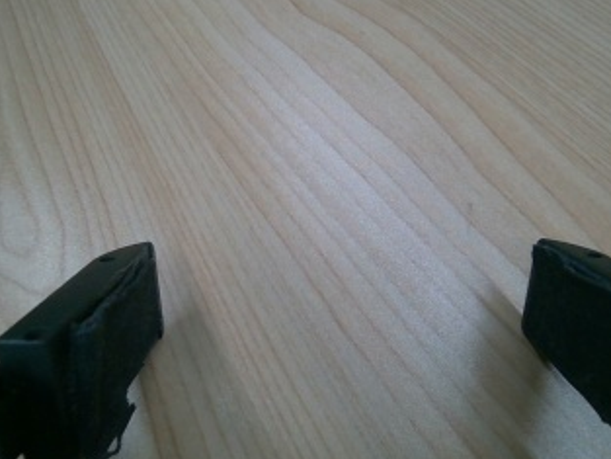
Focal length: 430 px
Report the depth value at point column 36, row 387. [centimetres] Around 5.4cm
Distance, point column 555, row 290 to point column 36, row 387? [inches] Around 3.4in
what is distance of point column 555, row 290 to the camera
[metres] Around 0.079m
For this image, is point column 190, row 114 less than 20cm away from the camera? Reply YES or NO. YES
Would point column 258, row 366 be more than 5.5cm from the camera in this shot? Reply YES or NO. YES
